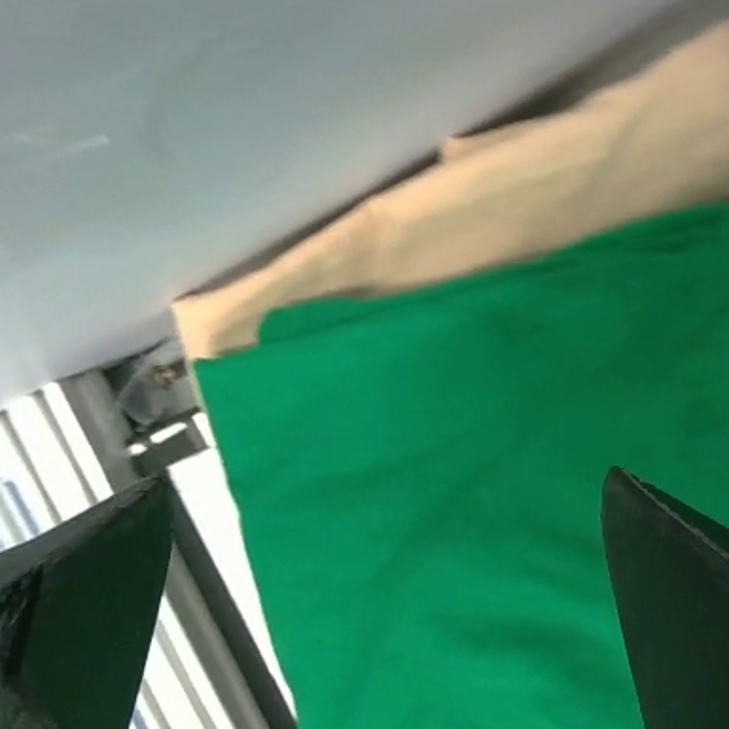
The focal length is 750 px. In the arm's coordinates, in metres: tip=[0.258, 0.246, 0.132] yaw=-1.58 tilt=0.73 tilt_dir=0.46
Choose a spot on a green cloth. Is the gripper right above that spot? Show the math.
Green cloth: at (417, 442)
Going straight down, the gripper lands at: (484, 409)
Error right in the image ≈ -0.022 m
Error up in the image ≈ -0.013 m
Image right, in the arm's axes = (cos(yaw), sin(yaw)) = (cos(-1.58), sin(-1.58)) = (-0.009, -1.000)
Image up, in the arm's axes = (-sin(yaw), cos(yaw)) = (1.000, -0.009)
Move = error right × image right + error up × image up = -0.022 × (-0.009, -1.000) + (-0.013) × (1.000, -0.009) = (-0.013, 0.022) m
Target = tip + move = (0.258, 0.246) + (-0.013, 0.022) = (0.245, 0.268) m
Distance to move = √((-0.013)² + 0.022²) = 0.026 m
Lined up (within 0.02 m)? 0.026 ≥ 0.02, so no
